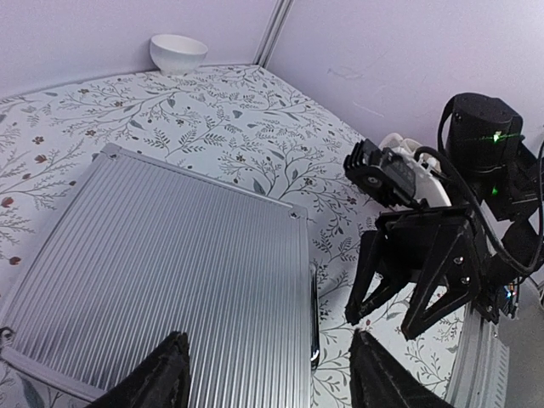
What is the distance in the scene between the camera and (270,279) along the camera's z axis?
20.9 cm

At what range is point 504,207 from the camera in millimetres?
224

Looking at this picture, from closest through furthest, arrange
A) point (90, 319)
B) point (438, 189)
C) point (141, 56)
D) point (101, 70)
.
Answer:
point (90, 319)
point (438, 189)
point (101, 70)
point (141, 56)

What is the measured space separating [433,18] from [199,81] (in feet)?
1.776

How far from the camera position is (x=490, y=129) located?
0.180 meters

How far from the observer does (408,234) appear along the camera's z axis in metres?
0.212

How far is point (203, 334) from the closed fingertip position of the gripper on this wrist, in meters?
0.084

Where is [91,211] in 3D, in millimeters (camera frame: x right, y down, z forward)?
(-132, 8, 187)

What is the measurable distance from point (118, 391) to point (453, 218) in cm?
21.5

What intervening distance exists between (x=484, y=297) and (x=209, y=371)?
18.12 inches

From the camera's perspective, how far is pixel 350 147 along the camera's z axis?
1.892 feet

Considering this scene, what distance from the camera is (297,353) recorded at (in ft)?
0.568

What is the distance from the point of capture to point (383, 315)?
29.9 centimetres

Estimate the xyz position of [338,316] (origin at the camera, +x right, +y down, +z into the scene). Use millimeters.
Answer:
(72, 121, 279)

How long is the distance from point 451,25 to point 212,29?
0.551 meters

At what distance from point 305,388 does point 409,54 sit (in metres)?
0.685

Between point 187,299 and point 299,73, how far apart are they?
2.386ft

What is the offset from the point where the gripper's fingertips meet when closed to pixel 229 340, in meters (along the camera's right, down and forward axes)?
(-0.025, 0.035, 0.070)

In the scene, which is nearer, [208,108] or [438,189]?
[438,189]

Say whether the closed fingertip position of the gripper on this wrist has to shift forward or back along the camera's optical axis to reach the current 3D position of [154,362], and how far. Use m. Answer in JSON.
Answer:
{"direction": "back", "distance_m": 0.024}

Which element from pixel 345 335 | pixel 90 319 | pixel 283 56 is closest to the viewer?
pixel 90 319

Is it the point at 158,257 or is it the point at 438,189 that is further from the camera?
the point at 438,189

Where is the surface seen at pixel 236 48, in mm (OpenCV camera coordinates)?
(-87, -403, 693)

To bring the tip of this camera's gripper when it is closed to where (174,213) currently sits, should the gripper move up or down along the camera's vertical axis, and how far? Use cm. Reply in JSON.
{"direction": "up", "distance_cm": 4.1}

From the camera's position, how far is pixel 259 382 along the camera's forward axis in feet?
0.493

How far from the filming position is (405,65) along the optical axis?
22.87 inches

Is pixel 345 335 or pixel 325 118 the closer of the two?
pixel 345 335
